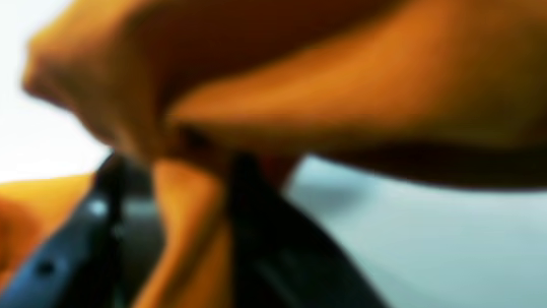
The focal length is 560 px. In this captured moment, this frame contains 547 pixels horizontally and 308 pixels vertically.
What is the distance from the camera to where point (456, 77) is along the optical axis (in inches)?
3.22

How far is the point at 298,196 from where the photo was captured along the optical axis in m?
0.219

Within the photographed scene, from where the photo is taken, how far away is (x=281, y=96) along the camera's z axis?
0.085 m

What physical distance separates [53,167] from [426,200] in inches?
6.71

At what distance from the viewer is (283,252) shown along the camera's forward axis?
0.085m

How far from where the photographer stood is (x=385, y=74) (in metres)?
0.082

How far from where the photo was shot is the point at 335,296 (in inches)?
3.00

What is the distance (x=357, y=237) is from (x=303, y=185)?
29 millimetres

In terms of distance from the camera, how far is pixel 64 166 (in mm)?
260

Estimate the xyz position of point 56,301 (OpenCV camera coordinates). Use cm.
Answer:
(-3.0, 2.0, 7.2)

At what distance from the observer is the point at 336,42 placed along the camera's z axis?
0.279ft

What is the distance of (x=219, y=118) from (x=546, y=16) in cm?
4.5

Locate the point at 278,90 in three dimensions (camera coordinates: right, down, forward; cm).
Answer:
(0.0, -0.9, 8.5)

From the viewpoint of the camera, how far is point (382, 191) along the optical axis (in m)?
0.212

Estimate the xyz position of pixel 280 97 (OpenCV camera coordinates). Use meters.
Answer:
(0.001, -0.008, 0.085)
